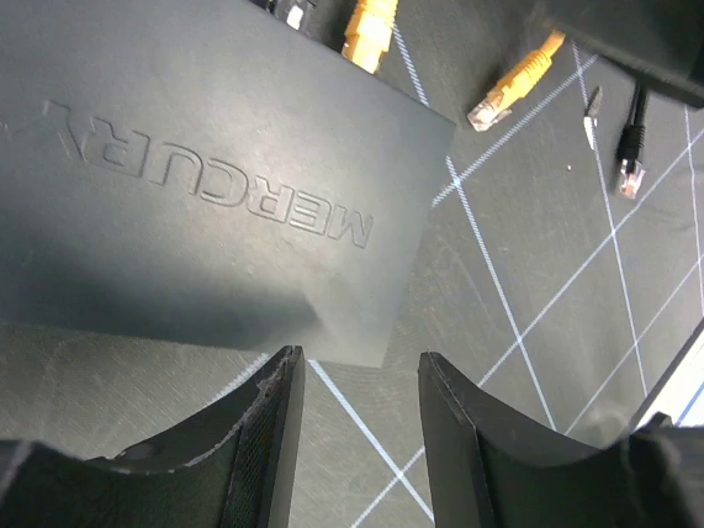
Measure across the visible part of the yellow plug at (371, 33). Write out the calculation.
True span: about 1.6 cm
Opposite edges: (345, 29), (390, 37)
Apparent span = sqrt((390 - 345)^2 + (37 - 29)^2) = 46 px
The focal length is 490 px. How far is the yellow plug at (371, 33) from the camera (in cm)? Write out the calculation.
Distance = focal length * true span / apparent span = 490 * 1.6 / 46 = 17.0 cm
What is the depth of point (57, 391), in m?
0.150
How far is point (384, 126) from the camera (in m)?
0.166
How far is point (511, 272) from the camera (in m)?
0.265
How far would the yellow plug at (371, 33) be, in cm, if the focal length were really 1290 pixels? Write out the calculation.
Distance = focal length * true span / apparent span = 1290 * 1.6 / 46 = 44.9 cm
